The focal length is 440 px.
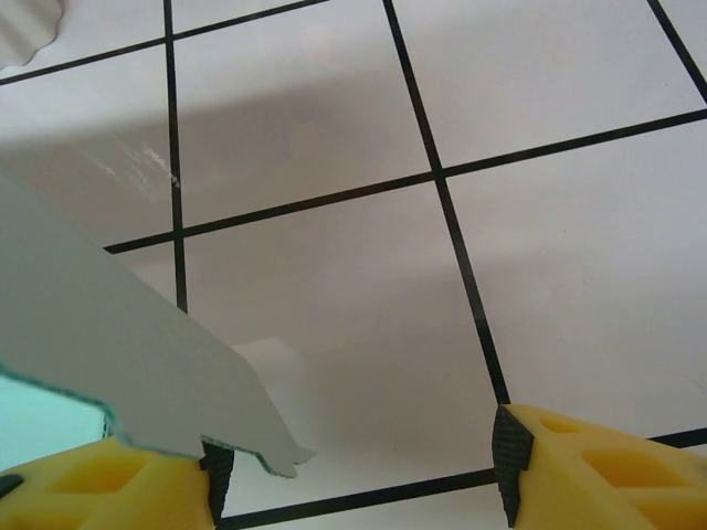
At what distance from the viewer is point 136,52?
0.198 metres

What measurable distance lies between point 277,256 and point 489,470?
3.82 inches

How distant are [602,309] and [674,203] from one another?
4.6 centimetres

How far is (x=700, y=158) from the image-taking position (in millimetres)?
148

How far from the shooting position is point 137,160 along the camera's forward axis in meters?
0.179

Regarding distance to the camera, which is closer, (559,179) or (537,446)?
(537,446)

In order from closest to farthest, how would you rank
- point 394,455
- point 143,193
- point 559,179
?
point 394,455 < point 559,179 < point 143,193

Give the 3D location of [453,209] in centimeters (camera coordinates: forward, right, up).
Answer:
(15.4, 3.5, 2.1)

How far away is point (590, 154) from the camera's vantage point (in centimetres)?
15.4

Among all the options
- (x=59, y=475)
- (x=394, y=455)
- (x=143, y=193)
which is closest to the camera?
(x=59, y=475)

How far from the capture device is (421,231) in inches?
6.02

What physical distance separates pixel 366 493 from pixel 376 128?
0.418 ft

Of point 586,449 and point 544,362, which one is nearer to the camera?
point 586,449

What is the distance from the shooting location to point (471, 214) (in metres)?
0.152

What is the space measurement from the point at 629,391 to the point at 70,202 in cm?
21.3

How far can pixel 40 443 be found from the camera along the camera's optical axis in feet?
0.478

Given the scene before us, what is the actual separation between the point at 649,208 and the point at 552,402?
0.074 m

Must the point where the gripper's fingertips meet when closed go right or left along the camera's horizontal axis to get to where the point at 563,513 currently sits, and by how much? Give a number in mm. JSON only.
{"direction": "right", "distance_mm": 29}

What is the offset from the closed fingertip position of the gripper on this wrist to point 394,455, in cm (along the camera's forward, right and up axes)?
(3.8, 1.1, -2.2)

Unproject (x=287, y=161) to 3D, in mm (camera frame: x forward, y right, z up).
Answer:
(169, -25, 42)

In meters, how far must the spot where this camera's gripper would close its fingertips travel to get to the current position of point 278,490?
0.057

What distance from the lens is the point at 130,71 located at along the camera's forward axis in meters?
0.195

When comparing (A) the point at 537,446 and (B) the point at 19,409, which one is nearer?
(A) the point at 537,446

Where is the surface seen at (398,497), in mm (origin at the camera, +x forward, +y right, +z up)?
(127, 13, -67)

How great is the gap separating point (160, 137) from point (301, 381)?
118 millimetres

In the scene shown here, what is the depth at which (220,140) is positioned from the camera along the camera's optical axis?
176mm

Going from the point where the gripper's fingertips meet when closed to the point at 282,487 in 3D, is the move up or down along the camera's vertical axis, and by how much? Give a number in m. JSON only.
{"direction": "down", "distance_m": 0.032}
